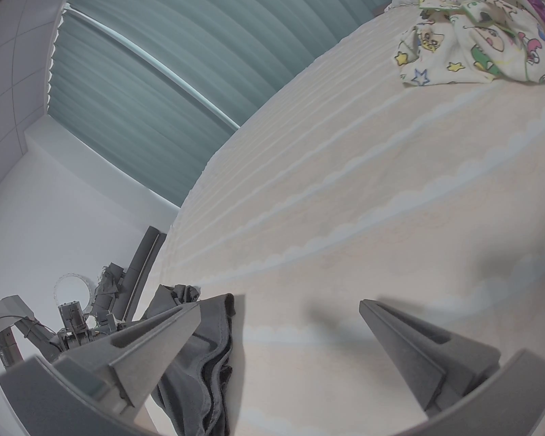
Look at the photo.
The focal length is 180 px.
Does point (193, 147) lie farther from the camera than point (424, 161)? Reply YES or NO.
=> YES.
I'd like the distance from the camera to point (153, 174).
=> 76.9 inches.
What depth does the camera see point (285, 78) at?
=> 44.1 inches.
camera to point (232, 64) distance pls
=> 41.5 inches.
